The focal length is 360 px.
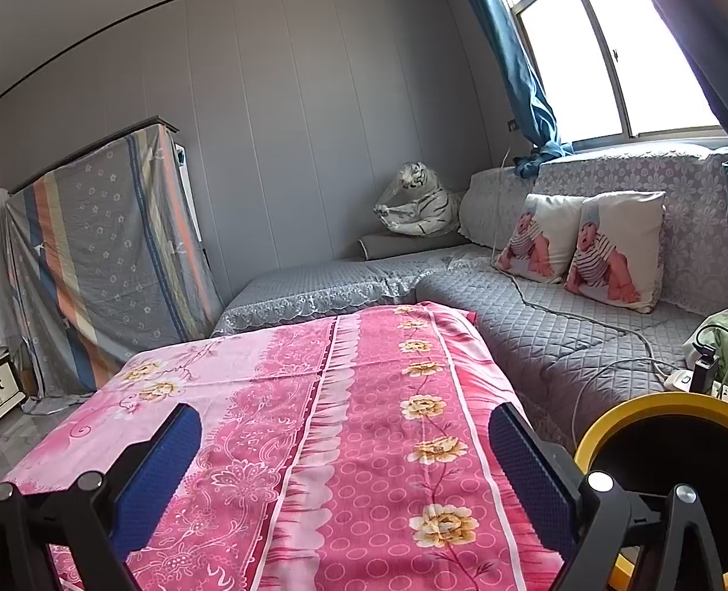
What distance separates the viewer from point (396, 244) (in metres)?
2.294

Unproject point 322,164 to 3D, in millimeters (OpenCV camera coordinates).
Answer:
(-286, -934, 2416)

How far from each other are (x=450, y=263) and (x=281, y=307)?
831 millimetres

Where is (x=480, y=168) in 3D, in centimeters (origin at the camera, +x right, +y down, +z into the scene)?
(91.2, -98.5, 256.8)

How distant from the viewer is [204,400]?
489 millimetres

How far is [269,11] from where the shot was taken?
2.076 meters

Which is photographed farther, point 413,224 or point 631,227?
point 413,224

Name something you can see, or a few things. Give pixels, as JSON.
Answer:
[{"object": "yellow-rimmed bin", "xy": [696, 409]}]

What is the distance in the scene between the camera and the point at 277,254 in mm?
2507

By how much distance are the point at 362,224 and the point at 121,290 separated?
171.8 cm

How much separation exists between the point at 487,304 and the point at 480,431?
79.3 cm

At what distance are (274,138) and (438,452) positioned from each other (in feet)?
8.166

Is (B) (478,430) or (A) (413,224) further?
(A) (413,224)

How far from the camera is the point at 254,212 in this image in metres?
2.420

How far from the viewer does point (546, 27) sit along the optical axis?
1.542 metres

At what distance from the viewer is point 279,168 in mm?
2378

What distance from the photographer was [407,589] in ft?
0.544

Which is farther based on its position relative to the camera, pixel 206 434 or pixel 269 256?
pixel 269 256
